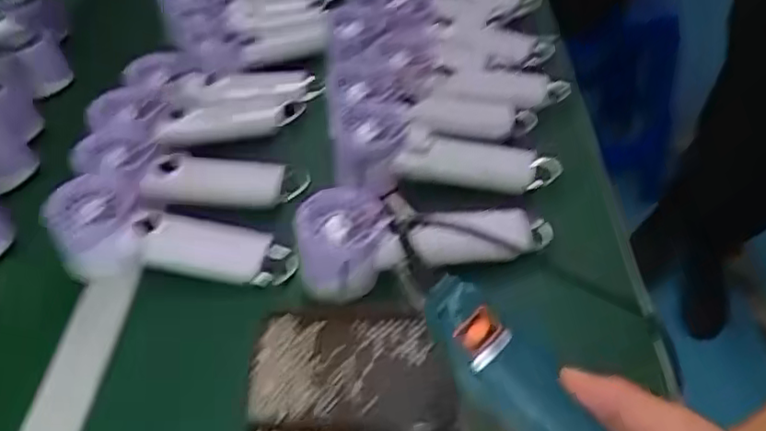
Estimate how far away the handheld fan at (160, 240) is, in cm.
53.7
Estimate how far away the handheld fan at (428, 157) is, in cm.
57.0
